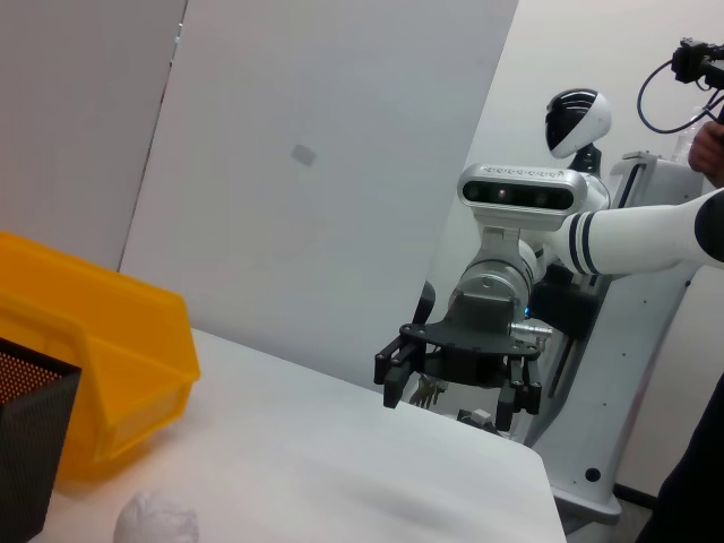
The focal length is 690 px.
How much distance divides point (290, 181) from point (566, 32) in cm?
192.2

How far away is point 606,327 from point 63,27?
175.6cm

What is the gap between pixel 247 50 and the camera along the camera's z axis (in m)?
0.886

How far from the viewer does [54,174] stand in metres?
0.723

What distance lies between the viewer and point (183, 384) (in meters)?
0.569

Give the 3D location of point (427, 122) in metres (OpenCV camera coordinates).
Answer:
(0.093, -0.194, 0.883)

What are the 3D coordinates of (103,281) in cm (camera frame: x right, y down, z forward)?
(-21.4, 0.6, 59.3)

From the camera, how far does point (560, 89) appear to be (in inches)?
98.38

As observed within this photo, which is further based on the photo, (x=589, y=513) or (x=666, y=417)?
(x=666, y=417)

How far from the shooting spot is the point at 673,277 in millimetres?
1998

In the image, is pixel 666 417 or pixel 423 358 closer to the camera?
pixel 423 358

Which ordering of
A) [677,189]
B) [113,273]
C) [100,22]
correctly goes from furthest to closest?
[677,189], [100,22], [113,273]

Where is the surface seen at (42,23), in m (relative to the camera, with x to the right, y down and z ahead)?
(-0.281, -0.227, 0.627)

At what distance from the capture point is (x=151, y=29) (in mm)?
818

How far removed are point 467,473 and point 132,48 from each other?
59.9 centimetres

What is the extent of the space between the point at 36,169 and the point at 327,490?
42.2 cm

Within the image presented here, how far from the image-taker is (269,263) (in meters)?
0.926

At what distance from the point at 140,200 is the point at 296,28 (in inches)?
12.01

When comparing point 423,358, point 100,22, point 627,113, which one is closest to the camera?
point 423,358

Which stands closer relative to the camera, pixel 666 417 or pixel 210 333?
pixel 210 333

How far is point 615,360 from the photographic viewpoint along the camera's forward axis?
2041mm

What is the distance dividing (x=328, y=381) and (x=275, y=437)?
210 mm

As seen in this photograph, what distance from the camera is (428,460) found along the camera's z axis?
0.723m
